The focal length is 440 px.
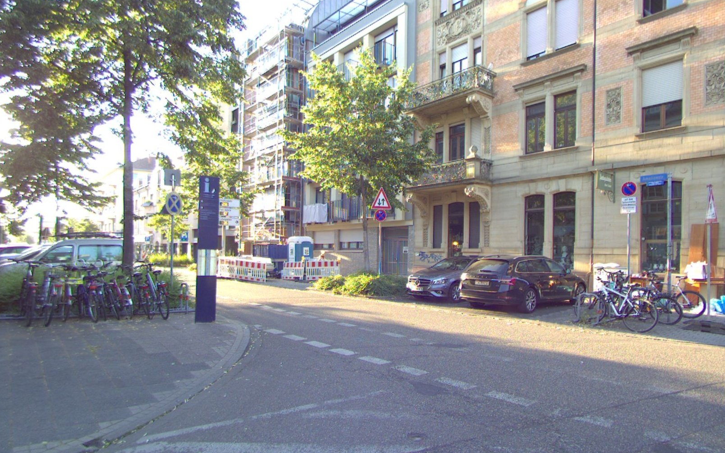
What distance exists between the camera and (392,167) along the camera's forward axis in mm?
16970

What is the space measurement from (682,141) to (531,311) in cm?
804

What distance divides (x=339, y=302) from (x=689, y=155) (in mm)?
11694

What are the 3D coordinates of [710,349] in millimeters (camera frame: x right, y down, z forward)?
(5660, 1933, 7411)

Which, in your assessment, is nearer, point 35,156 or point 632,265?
point 35,156

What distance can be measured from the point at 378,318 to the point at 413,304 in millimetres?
3357

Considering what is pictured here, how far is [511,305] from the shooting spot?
41.1ft

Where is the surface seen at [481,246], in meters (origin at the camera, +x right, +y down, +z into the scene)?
(5.30, 0.87, 20.05)

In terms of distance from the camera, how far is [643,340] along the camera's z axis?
26.8 feet

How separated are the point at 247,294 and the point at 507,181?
1188 centimetres

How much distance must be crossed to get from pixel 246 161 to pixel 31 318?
1142 inches

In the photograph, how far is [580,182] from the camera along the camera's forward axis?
17.0 metres

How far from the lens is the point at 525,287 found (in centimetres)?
1182

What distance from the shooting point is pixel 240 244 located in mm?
39159

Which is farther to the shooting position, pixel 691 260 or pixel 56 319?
pixel 691 260

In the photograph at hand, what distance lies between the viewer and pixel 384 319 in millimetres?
9549

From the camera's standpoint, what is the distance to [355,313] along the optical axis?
10338mm

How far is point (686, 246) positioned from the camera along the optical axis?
14144 millimetres

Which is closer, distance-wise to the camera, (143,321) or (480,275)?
(143,321)

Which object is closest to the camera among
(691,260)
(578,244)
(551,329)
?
(551,329)

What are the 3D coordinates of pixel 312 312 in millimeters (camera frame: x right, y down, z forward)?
(-1197, 1941, 10310)

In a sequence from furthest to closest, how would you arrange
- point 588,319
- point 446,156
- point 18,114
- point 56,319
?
point 446,156 → point 18,114 → point 588,319 → point 56,319

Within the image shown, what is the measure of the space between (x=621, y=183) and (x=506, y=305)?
16.7 feet
